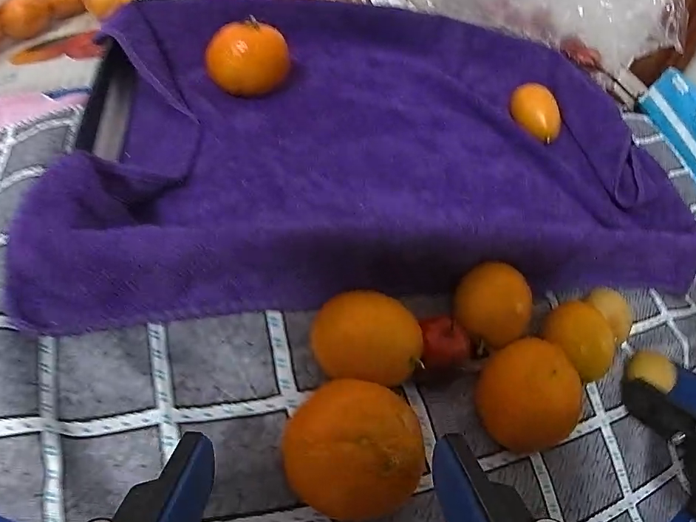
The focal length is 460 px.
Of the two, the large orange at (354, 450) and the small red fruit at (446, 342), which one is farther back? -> small red fruit
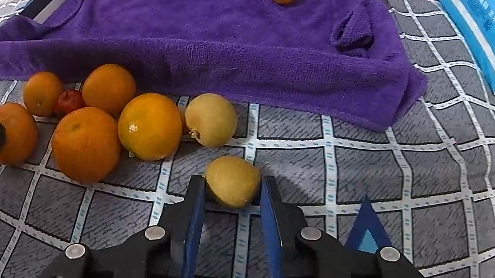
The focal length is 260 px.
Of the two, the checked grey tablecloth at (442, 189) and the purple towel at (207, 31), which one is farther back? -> purple towel
